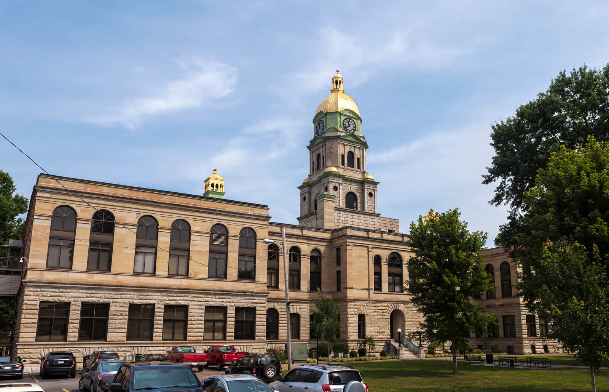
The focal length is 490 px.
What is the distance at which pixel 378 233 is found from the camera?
2248 inches

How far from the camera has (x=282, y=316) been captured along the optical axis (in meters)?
51.4

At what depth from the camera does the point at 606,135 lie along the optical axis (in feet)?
120

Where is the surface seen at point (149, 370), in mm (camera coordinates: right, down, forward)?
(-4314, 4838, 13602)

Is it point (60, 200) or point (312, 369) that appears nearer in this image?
point (312, 369)

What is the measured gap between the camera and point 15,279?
46500 mm

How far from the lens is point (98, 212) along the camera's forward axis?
41.2 metres

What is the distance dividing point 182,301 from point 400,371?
1951 centimetres

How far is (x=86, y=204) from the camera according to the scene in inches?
1599

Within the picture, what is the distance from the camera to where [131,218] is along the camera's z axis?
42344mm

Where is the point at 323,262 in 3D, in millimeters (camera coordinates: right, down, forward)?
(2200, 7624, 55969)

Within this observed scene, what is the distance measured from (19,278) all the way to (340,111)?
158ft

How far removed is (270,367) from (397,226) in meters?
45.9

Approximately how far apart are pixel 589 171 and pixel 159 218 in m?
33.3

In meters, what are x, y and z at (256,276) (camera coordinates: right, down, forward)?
(-4.66, 7.74, 47.34)

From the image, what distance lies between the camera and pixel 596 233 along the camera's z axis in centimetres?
2261

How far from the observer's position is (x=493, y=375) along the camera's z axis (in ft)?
104

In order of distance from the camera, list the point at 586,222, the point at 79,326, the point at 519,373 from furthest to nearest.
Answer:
the point at 79,326
the point at 519,373
the point at 586,222

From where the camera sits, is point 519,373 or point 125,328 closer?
point 519,373

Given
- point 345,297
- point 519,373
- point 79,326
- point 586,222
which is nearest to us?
point 586,222

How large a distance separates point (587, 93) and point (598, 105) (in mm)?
1357

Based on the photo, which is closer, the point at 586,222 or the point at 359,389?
the point at 359,389

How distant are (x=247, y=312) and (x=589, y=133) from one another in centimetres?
3243
